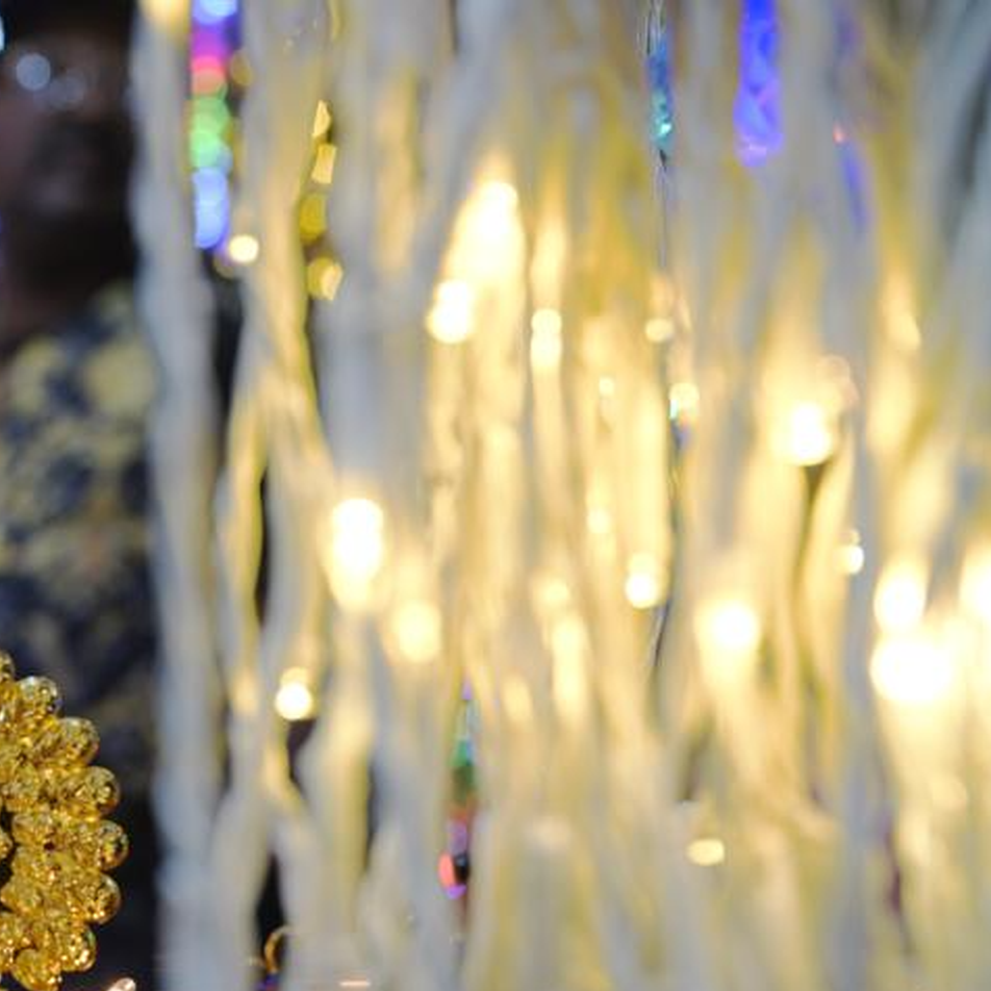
So how far away from us is the spot at pixel [90, 538] in this picture? A rough figure will do. 10 feet
Say the depth of the patterned blue and yellow garment at pixel [44, 517]. A rough figure will do. 10 feet
distance from camera to the spot at pixel [935, 384]? A rough figure will do. 5 feet
camera to the spot at pixel [754, 392] distance pls
A rough figure will do. 5 feet
What's the depth of the spot at pixel [923, 721] in this frame? A rough figure will do. 5 feet
How far do you reckon the spot at pixel [923, 721] is from the patterned blue and yellow garment at pixel [44, 517]? A rough figure will do. 5 feet
Checking: how far is the spot at pixel [935, 384] from the spot at pixel [90, 538]? A rough figure will do. 5 feet
